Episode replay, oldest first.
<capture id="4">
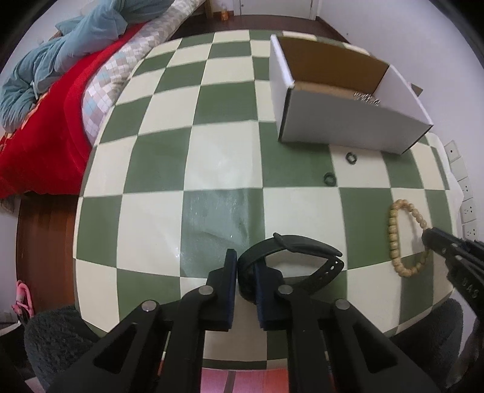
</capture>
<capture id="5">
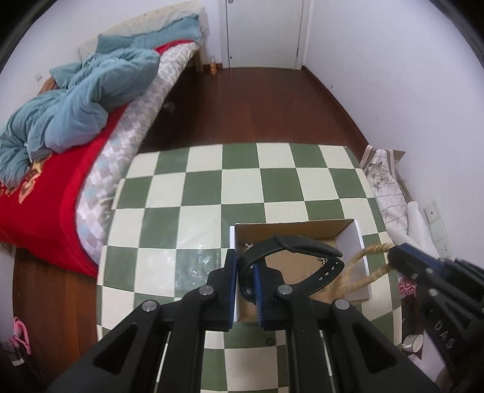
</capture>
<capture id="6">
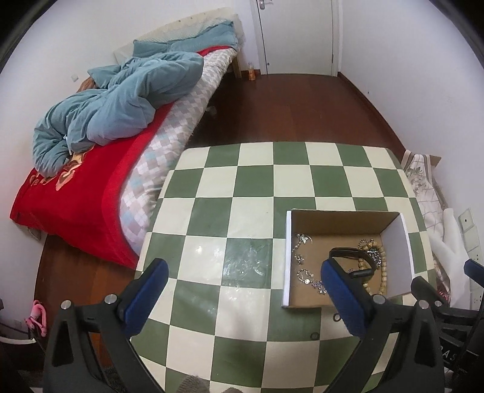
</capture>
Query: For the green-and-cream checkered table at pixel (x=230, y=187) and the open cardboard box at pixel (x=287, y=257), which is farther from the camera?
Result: Probably the green-and-cream checkered table.
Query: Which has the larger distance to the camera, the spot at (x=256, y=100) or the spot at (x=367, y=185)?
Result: The spot at (x=256, y=100).
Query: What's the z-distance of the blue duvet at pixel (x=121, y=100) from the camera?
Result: 36.1 cm, roughly.
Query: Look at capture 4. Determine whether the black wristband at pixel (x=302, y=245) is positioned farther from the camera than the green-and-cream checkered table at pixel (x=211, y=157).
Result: no
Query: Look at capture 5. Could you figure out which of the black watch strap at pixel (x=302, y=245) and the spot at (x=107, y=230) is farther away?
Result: The spot at (x=107, y=230) sits farther back.
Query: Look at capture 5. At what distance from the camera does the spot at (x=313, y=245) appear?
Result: It's about 11.9 cm away.
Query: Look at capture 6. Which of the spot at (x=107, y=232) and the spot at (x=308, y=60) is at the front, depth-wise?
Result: The spot at (x=107, y=232) is closer.
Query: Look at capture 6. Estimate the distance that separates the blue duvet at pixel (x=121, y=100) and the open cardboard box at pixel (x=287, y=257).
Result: Best guess: 53.8 cm.
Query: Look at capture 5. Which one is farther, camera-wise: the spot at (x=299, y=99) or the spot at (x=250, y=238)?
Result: the spot at (x=299, y=99)
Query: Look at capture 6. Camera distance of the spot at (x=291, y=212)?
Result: The camera is 23.4 cm from the spot at (x=291, y=212).
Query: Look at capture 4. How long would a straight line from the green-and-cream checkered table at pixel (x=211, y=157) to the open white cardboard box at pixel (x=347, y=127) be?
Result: I'd say 14.0 cm.
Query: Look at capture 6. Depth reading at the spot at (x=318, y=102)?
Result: Close to 130.9 cm.
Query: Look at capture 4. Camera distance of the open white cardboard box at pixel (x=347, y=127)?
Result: 14.9 cm from the camera.
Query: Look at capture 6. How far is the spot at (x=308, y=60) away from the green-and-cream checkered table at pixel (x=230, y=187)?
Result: Somewhere around 215.7 cm.
